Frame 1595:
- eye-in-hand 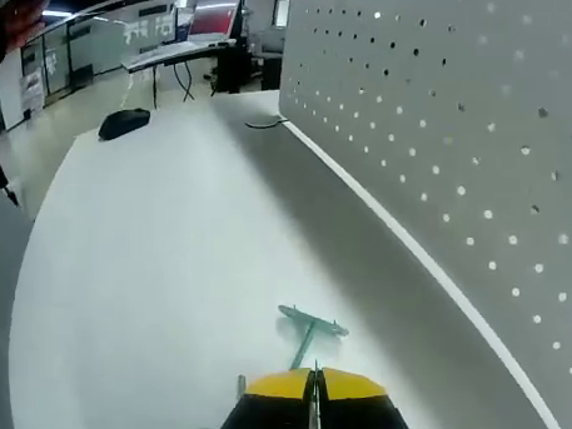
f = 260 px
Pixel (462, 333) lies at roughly 146 mm from the camera.
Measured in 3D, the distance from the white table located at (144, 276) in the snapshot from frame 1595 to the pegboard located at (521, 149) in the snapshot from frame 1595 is 265 mm.
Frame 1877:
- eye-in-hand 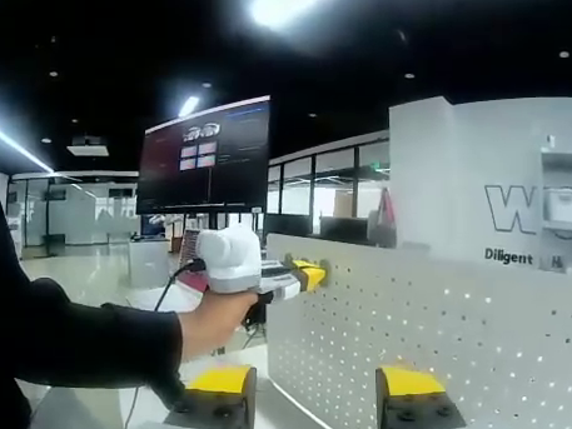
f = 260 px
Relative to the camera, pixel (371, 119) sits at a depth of 3417 mm.
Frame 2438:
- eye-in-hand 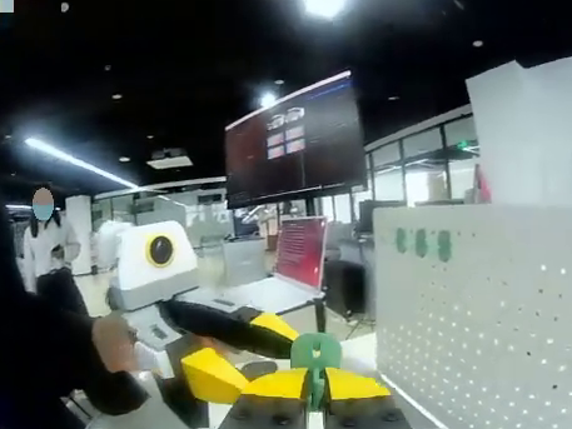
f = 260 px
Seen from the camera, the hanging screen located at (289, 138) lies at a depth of 812 mm.
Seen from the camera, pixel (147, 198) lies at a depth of 5281 mm.
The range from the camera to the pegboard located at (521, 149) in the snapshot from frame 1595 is 102 mm.
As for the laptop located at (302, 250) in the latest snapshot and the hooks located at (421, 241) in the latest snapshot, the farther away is the laptop.
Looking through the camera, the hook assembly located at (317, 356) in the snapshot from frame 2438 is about 116 mm away.
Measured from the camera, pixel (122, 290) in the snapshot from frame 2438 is 166 mm away.
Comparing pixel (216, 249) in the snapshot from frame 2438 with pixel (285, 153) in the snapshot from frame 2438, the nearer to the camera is pixel (285, 153) in the snapshot from frame 2438.
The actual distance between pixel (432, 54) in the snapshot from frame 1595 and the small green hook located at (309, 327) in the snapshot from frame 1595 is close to 202 mm.
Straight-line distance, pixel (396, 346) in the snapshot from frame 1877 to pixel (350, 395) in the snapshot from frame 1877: 141 mm.
